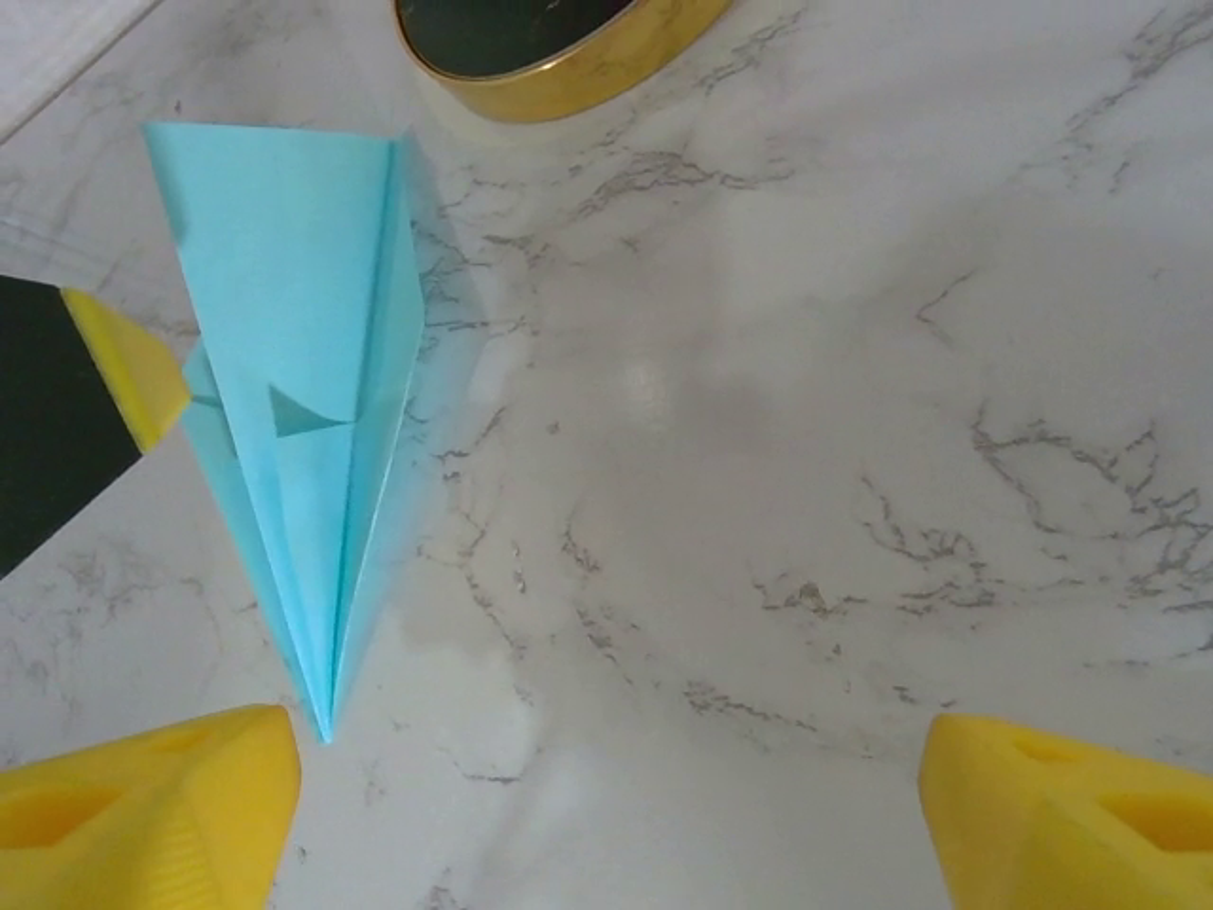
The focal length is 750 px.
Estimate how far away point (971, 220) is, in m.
0.156
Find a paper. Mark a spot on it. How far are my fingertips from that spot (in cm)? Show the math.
Where the fingertips would meet: at (610, 749), depth ≈ 9.3 cm
Paper: at (289, 218), depth ≈ 23.9 cm
Forward = object depth - fingertip depth = 23.9 - 9.3 = 14.6 cm
Right of the fingertips ≈ -10.3 cm
Down from the fingertips ≈ -11.4 cm
Straight-line distance = sqrt(forward^2 + right^2 + down^2) = sqrt(14.6^2 + (-10.3)^2 + (-11.4)^2) = 21.2 cm
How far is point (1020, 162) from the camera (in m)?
0.153
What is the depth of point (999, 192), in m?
0.155
